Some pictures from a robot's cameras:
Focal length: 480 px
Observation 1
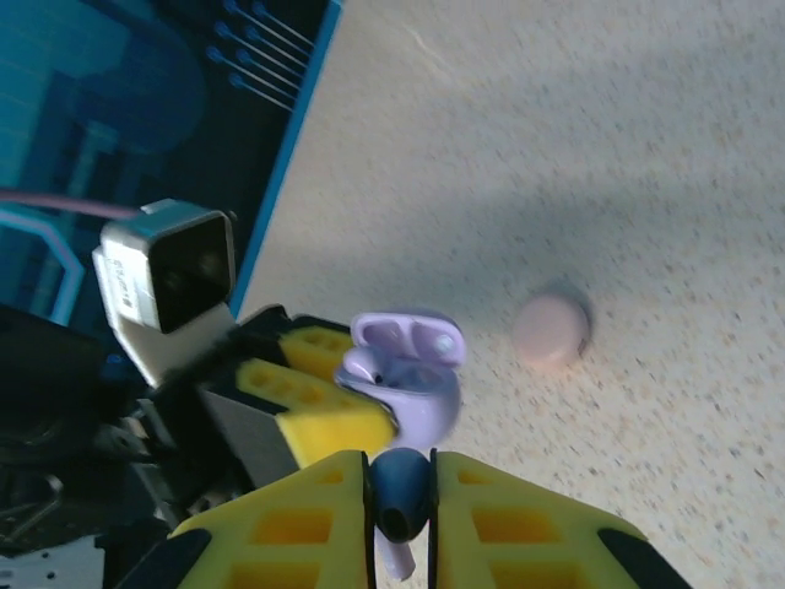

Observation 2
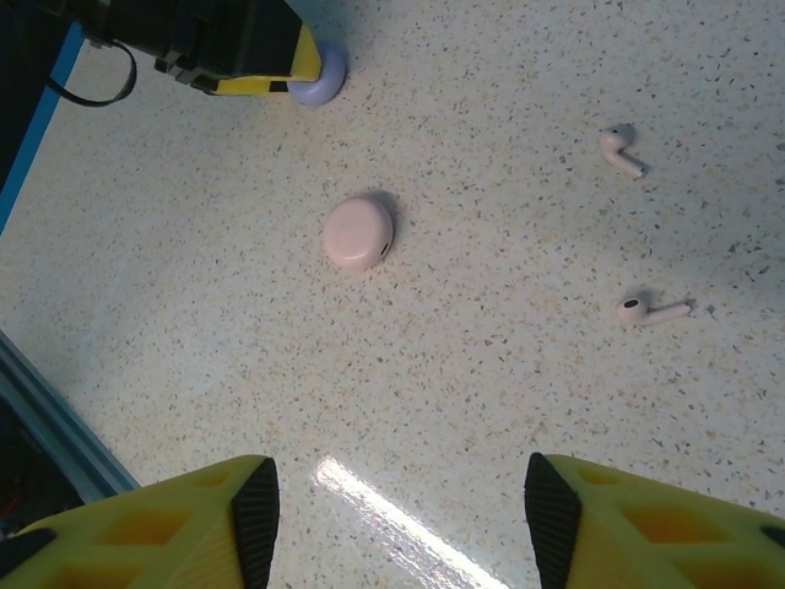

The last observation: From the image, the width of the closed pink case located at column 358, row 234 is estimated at 49mm.
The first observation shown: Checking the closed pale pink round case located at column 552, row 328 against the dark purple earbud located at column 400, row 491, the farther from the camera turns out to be the closed pale pink round case.
